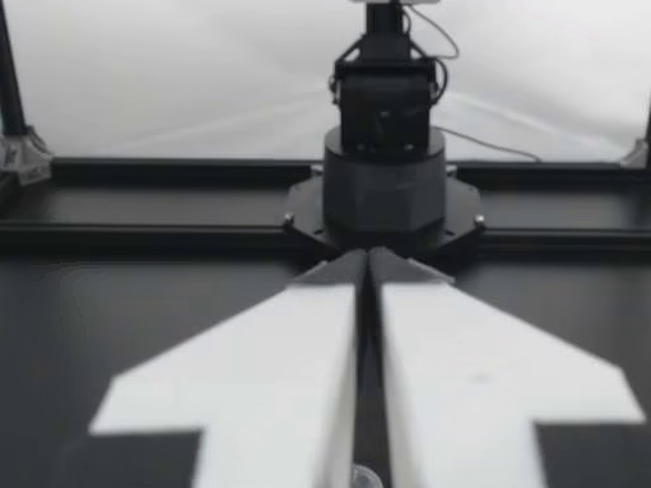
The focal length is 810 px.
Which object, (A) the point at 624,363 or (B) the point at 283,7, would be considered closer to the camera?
(A) the point at 624,363

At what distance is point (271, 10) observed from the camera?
997 millimetres

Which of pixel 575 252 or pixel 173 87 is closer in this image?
pixel 575 252

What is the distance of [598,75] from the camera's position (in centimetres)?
93.8

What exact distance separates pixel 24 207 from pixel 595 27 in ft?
2.170

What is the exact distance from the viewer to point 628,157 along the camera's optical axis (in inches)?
35.39

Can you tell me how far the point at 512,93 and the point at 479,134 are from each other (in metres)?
0.064

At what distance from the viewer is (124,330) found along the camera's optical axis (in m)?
0.662

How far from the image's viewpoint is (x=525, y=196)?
0.857 m

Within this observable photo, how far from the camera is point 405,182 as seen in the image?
71.5 centimetres

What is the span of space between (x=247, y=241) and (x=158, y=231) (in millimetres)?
85

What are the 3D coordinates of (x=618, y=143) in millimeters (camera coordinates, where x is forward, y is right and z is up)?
(958, 353, 122)

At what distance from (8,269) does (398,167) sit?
367 millimetres

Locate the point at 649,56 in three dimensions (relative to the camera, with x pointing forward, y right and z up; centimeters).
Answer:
(91.0, 37.2, 21.6)

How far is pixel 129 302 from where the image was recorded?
70.2 cm

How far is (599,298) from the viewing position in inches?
26.54

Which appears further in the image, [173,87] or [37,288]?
[173,87]

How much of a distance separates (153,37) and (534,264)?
0.547 meters

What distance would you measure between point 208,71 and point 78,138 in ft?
0.596

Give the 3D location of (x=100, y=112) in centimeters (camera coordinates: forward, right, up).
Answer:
(102.5, -27.9, 16.3)

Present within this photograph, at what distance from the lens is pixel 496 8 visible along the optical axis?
929mm
